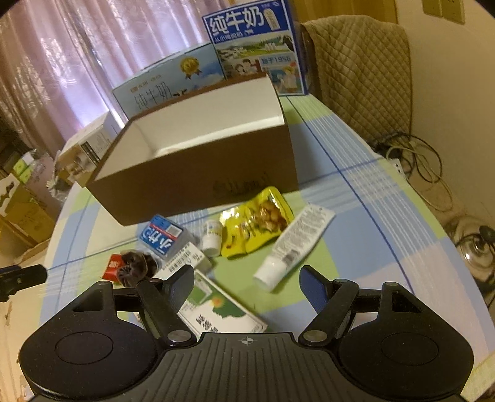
**If a sorter got both items wrong, which would it have put in the 'small' bin: the brown box at pixel (213, 145) or the white tube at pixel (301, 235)?**
the brown box

**A slot cut to match the width of the yellow snack bag at pixel (251, 224) is used for the brown box at pixel (213, 145). Is the slot too narrow or too wide for it?**
too narrow

